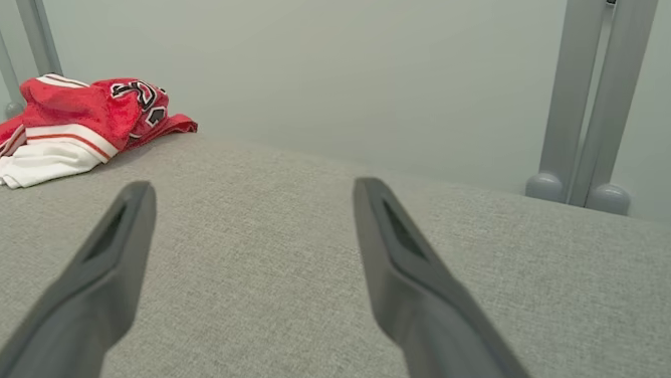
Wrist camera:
Q1. In terms of distance to the camera, which is greater: the spot at pixel x=268, y=47 or the spot at pixel x=598, y=326? Return JSON.
A1. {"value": "spot at pixel x=268, y=47"}

Q2. The spot at pixel x=350, y=38 closer than the spot at pixel x=489, y=348? Return JSON.
A2. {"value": false}

Q3. Give me the depth of the spot at pixel x=630, y=155. [cm] No need to be exact. Return JSON.
A3. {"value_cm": 62}

Q4. Is the spot at pixel x=350, y=327 further back in the scene than the spot at pixel x=388, y=73? Return JSON.
A4. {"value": false}

Q5. Between the spot at pixel x=350, y=327 and the spot at pixel x=350, y=38, how far is it? [cm] No need to be exact. Return JSON.
A5. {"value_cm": 51}

